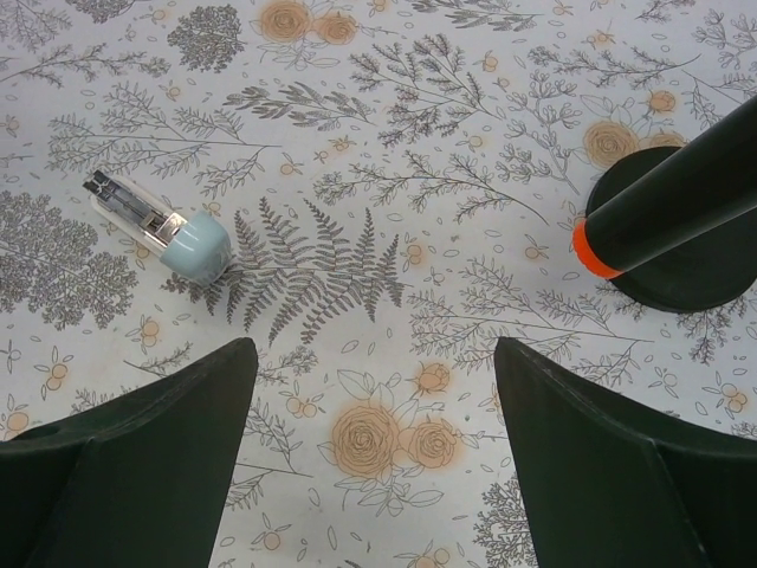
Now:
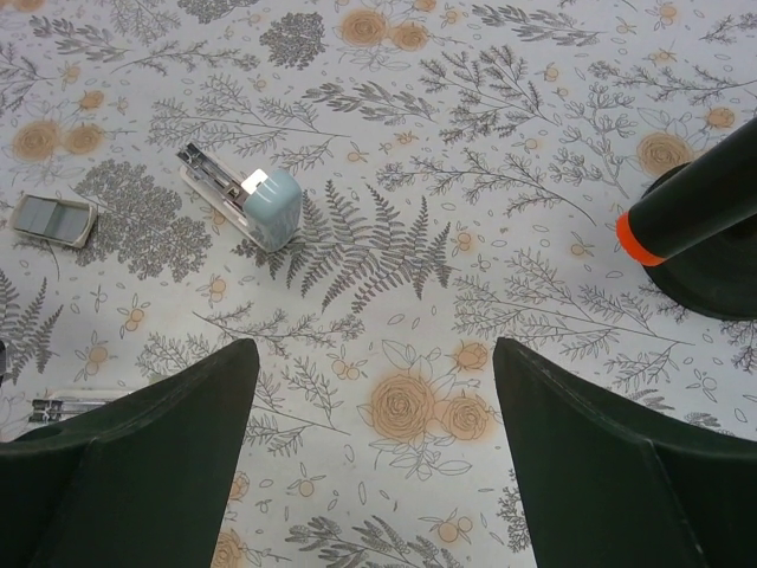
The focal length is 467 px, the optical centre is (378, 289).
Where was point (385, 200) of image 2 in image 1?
[325, 216]
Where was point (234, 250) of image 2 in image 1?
[164, 286]
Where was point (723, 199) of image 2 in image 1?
[683, 214]
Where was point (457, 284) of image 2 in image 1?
[411, 302]
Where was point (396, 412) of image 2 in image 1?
[360, 446]
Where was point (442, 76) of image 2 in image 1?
[376, 71]
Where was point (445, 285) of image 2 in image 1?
[398, 304]
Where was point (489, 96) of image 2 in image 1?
[427, 91]
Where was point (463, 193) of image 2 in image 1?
[408, 201]
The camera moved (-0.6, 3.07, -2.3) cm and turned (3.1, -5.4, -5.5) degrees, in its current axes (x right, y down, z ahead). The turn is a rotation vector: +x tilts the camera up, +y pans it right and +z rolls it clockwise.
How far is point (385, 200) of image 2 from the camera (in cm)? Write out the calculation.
Same point in image 1: (325, 216)
Lens distortion: small
With the camera's turn undone = (325, 216) rotated by (-3.1, 5.4, 5.5) degrees = (375, 239)
Disparity in y = 239 - 200 = 39 px
Pixels from centre = 239 - 289 = -50 px
Depth = (focal length * move down - pixels from centre * move ahead) / disparity = (467 * 3.07 - (-50) * (-2.3)) / 39 = (1433.69 - 115) / 39 = 1318.69 / 39 = 33.8 cm
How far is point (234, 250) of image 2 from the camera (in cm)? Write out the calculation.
Same point in image 1: (164, 286)
Lens distortion: small
With the camera's turn undone = (164, 286) rotated by (-3.1, 5.4, 5.5) degrees = (215, 293)
Disparity in y = 293 - 250 = 43 px
Pixels from centre = 293 - 289 = 4 px
Depth = (focal length * move down - pixels from centre * move ahead) / disparity = (467 * 3.07 - 4 * (-2.3)) / 43 = (1433.69 - (-9.2)) / 43 = 1442.89 / 43 = 33.6 cm
